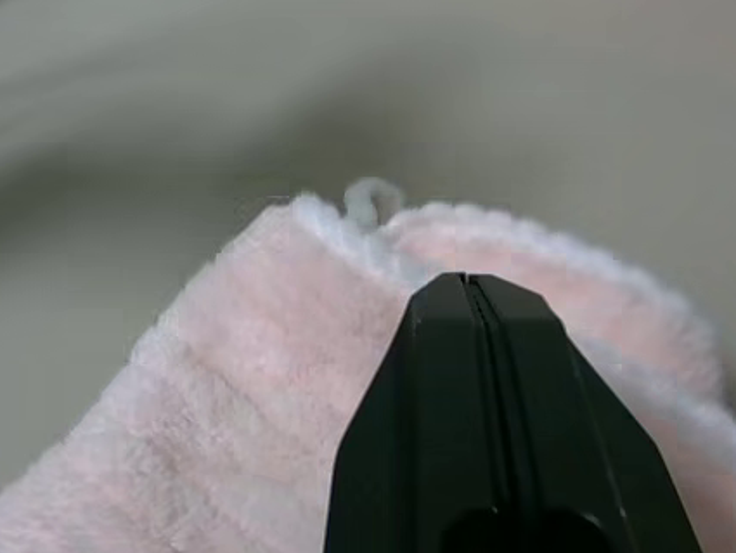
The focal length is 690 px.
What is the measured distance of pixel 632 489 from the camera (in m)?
0.061

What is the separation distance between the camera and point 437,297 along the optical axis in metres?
0.083

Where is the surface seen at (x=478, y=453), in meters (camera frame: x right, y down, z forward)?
(0.010, 0.016, 0.063)

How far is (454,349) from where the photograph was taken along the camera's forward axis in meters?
0.073

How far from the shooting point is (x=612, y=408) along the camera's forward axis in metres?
0.069

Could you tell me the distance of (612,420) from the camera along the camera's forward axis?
67mm

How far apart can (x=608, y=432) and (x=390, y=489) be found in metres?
0.022

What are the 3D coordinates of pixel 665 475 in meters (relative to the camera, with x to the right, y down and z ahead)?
(0.028, 0.018, 0.064)

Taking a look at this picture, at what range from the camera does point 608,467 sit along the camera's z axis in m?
0.063

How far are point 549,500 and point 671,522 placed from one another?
0.011 m

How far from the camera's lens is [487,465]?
0.204ft

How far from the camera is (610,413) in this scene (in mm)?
68

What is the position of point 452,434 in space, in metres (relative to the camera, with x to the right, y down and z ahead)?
(0.008, 0.015, 0.065)

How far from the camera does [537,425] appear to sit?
0.065m
